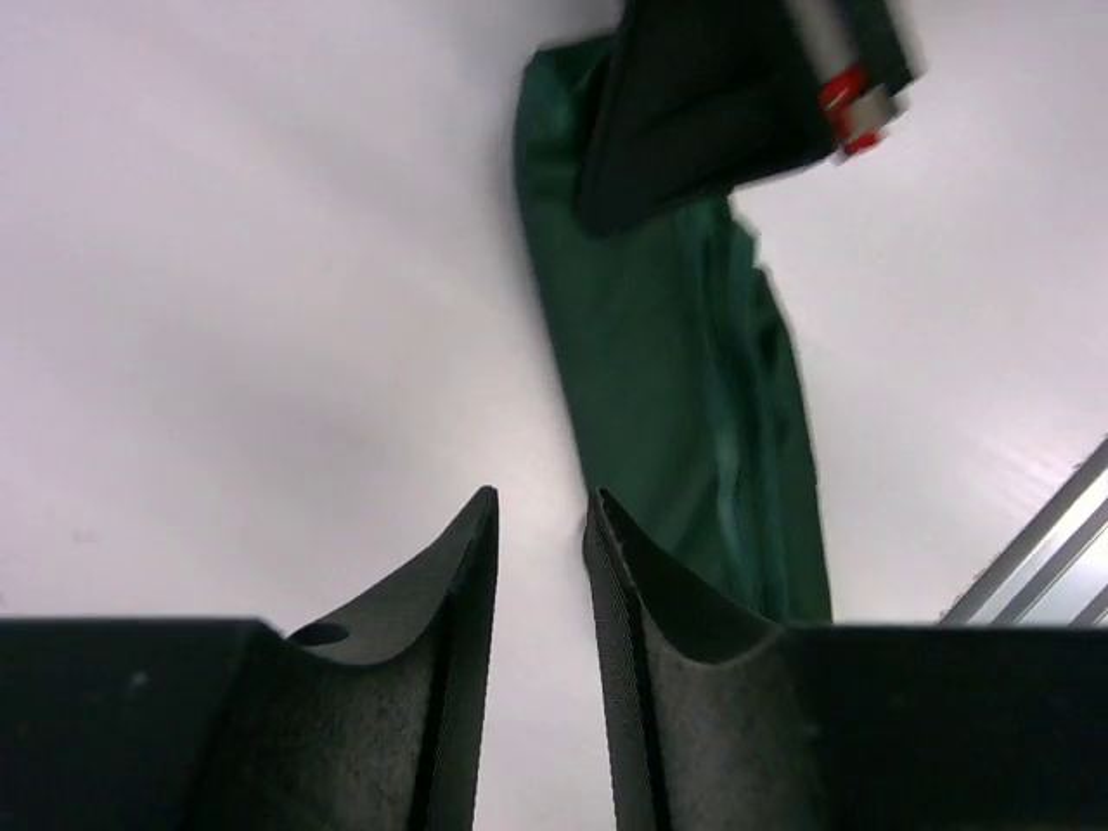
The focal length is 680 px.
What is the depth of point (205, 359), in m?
0.263
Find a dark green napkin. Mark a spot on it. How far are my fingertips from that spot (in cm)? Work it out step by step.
Where the fingertips would meet: pixel (540, 502), depth ≈ 14.9 cm
Dark green napkin: pixel (663, 319), depth ≈ 25.8 cm
Ahead = object depth - fingertip depth = 25.8 - 14.9 = 10.9 cm
Right of the fingertips ≈ 4.4 cm
Down from the fingertips ≈ -5.6 cm
Total distance = sqrt(ahead^2 + right^2 + down^2) = sqrt(10.9^2 + 4.4^2 + (-5.6)^2) = 13.0 cm
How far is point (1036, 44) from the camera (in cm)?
23.2
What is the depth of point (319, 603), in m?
0.294
